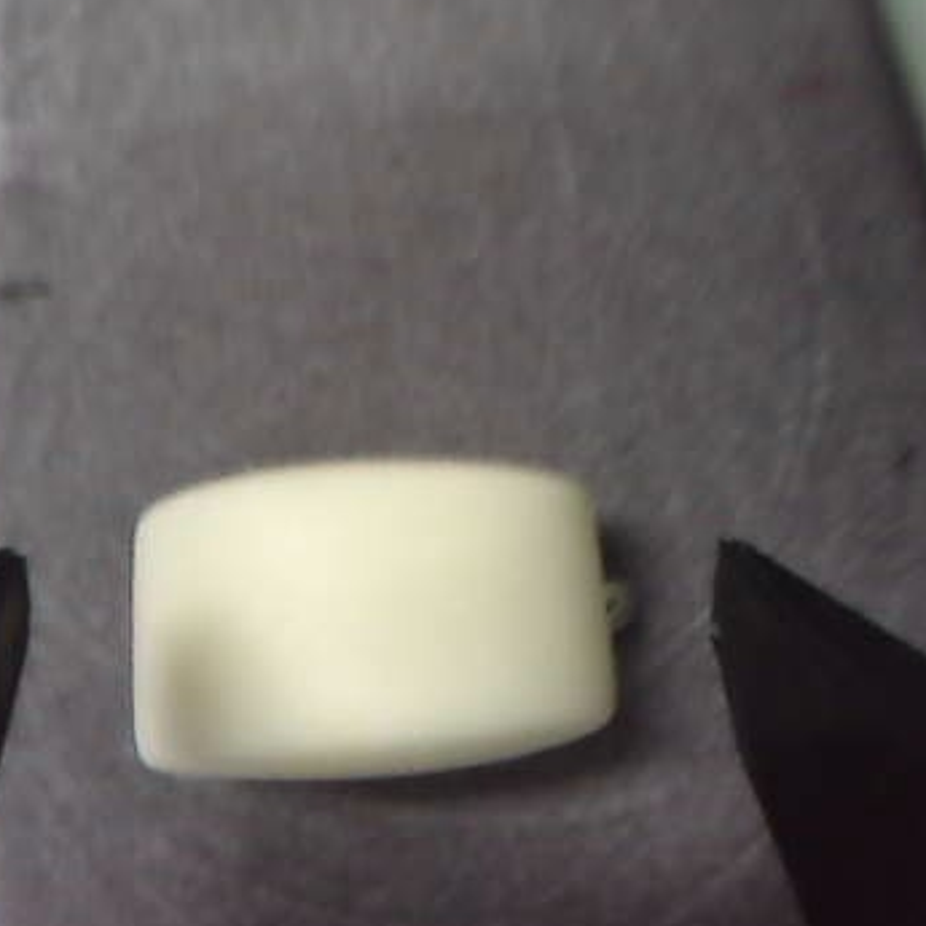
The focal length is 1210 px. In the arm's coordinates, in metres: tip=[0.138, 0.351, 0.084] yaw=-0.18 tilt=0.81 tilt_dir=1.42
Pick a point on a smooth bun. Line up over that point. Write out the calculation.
Smooth bun: pixel (371, 618)
Spot straight below the gripper: (381, 624)
Offset right in the image ~ -0.001 m
Offset up in the image ~ 0.001 m
Image right, in the arm's axes = (cos(yaw), sin(yaw)) = (cos(-0.18), sin(-0.18)) = (0.984, -0.179)
Image up, in the arm's axes = (-sin(yaw), cos(yaw)) = (0.179, 0.984)
Move = offset right * image right + offset up * image up = -0.001 * (0.984, -0.179) + 0.001 * (0.179, 0.984) = (-0.001, 0.001) m
Target = tip + move = (0.138, 0.351) + (-0.001, 0.001) = (0.137, 0.352) m
Length of the move = sqrt((-0.001)**2 + 0.001**2) = 0.001 m
Lined up before the move (within 0.02 m)? 0.001 < 0.02, so yes
